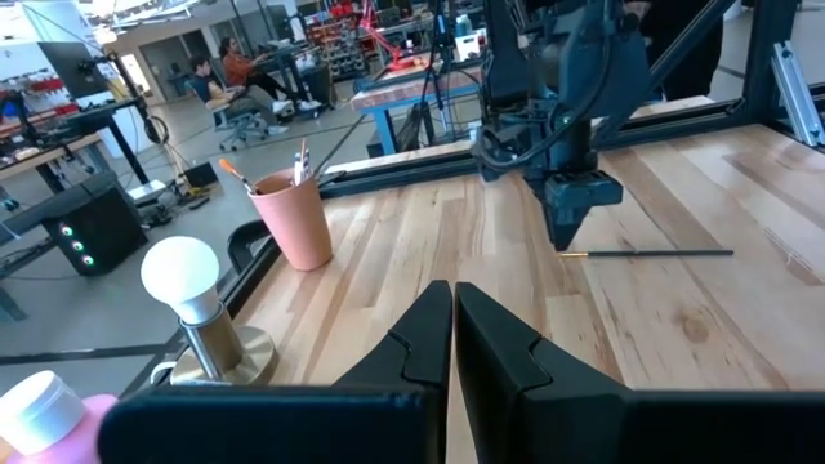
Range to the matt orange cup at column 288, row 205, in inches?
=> About 19.9 in.
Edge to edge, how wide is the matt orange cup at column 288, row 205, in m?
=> 0.072 m
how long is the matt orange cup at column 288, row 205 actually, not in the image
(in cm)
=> It comes to about 13.8 cm.
